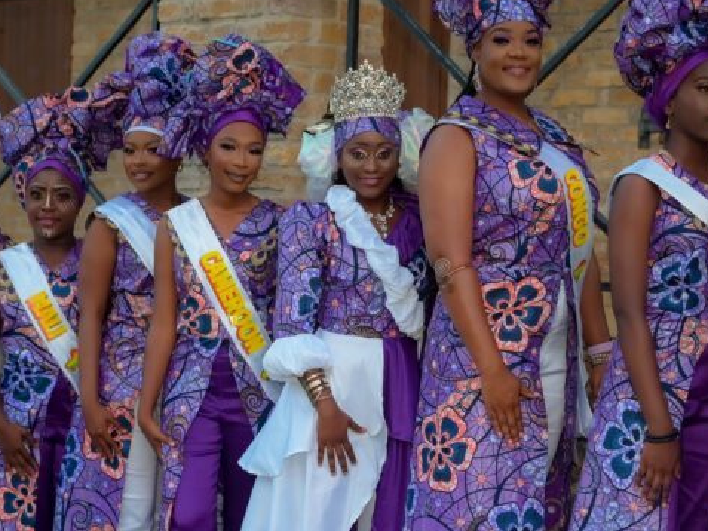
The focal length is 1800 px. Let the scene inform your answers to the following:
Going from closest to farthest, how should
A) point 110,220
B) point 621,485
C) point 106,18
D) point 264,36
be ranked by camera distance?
point 621,485 → point 110,220 → point 264,36 → point 106,18

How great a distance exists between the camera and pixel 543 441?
4.49 metres

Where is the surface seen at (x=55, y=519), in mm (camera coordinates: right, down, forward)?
(-883, 754, 5332)

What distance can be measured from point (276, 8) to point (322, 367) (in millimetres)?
1968

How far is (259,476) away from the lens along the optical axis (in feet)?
15.9

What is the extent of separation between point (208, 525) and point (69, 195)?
109 cm

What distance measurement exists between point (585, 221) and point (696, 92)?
0.46 m

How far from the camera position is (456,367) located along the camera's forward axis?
4.49m

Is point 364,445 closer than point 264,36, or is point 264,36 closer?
point 364,445

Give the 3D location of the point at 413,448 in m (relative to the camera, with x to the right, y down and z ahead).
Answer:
(0.16, 0.48, 4.69)

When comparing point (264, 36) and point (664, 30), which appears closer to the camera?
point (664, 30)

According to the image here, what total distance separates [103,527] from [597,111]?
4465 mm

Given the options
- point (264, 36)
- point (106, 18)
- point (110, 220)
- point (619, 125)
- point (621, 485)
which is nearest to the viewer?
point (621, 485)

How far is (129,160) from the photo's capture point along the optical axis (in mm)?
5182

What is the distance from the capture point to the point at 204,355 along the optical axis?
500cm

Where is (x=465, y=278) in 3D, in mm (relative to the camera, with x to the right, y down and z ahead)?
(271, 31, 4371)

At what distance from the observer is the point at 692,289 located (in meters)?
4.25

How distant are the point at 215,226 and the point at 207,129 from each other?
271mm

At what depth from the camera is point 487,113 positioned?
14.8 feet

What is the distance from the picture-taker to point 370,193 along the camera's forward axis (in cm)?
477

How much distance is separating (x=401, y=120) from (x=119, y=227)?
0.87 meters

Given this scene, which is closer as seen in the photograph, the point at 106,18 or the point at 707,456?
the point at 707,456

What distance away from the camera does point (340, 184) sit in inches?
192
